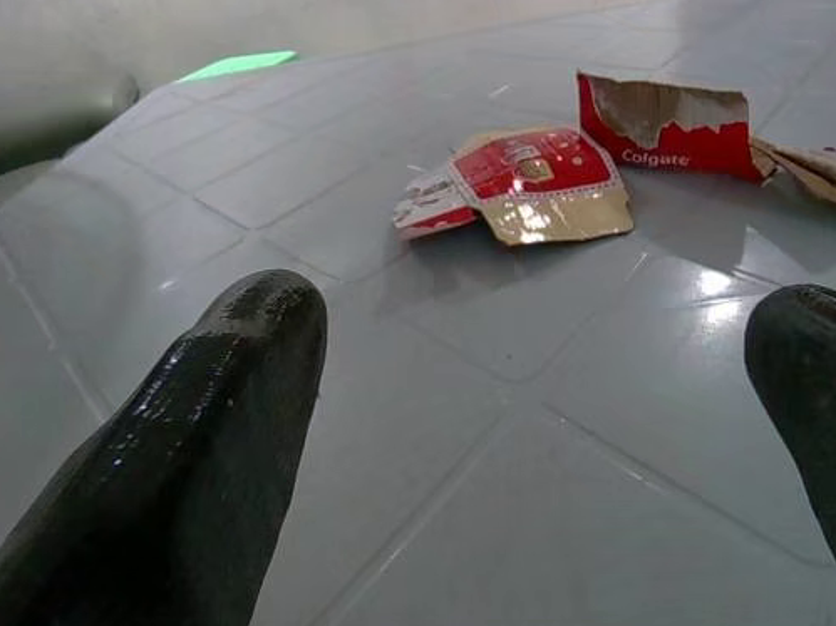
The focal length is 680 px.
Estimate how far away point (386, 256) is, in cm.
34.5
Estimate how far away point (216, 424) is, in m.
0.067
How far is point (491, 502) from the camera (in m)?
0.200
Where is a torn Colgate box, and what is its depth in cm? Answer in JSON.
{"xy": [541, 186], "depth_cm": 34.9}
